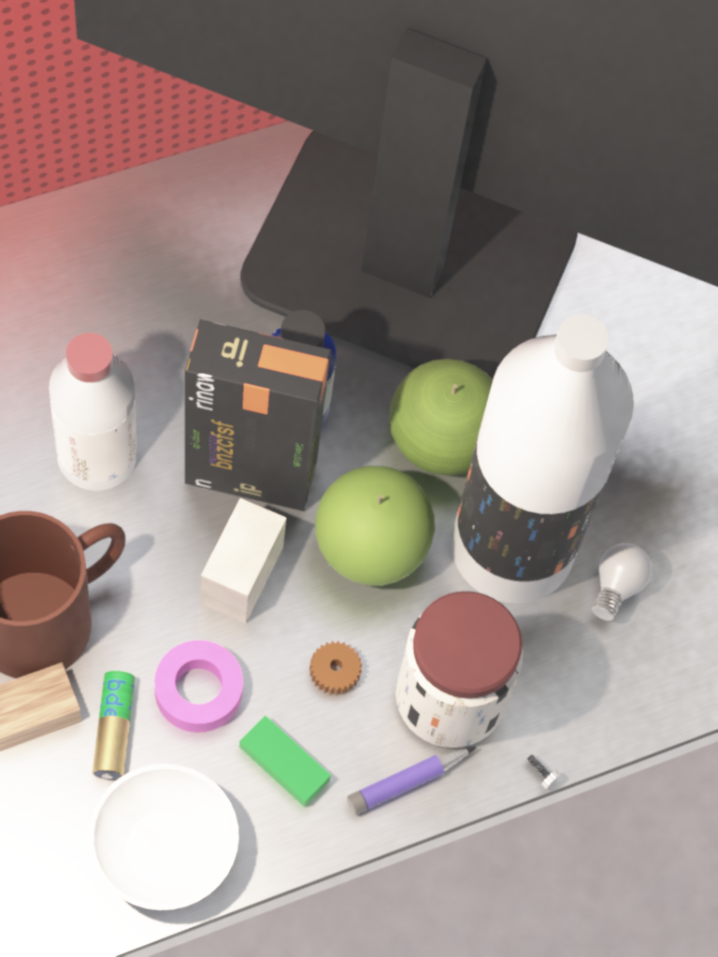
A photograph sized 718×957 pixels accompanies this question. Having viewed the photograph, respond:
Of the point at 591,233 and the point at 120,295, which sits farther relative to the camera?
the point at 120,295

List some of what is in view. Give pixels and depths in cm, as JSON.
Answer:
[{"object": "battery", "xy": [113, 725], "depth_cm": 151.2}, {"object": "bowl", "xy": [163, 836], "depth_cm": 150.0}]

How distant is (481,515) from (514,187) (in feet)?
0.762

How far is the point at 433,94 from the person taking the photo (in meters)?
1.455

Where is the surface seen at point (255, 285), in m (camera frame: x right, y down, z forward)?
(-0.076, -0.142, 1.671)

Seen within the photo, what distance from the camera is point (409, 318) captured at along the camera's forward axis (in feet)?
5.476

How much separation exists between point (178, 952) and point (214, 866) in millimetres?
670

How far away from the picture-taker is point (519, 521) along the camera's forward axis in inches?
57.80

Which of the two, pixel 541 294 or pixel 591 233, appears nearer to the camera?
pixel 591 233

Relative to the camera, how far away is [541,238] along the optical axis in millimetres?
1705

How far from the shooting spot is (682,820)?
2.210 m

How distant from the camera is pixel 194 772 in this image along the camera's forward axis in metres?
1.487

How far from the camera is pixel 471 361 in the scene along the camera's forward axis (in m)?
1.658

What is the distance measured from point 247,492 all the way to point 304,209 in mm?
236

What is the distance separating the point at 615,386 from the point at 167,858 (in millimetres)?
432

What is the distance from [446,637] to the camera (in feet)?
4.783

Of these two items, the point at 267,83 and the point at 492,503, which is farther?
the point at 267,83

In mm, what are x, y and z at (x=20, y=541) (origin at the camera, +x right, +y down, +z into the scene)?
(-226, 42, 1520)
